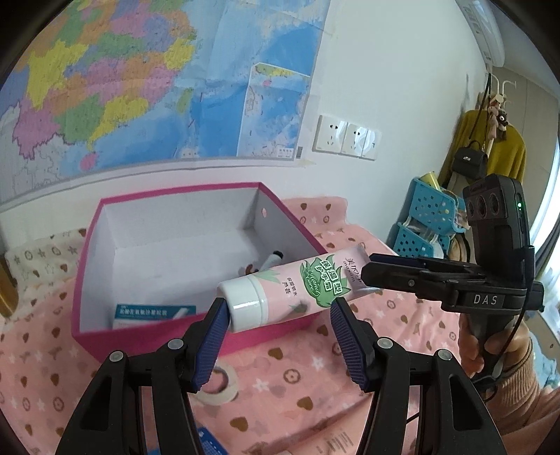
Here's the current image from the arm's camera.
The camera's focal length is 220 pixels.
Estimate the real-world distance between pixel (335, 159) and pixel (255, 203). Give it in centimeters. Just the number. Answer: 24.7
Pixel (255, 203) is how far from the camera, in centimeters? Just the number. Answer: 41.0
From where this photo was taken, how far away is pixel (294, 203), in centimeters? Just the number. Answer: 48.6
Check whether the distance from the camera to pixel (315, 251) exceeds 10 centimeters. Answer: Yes.
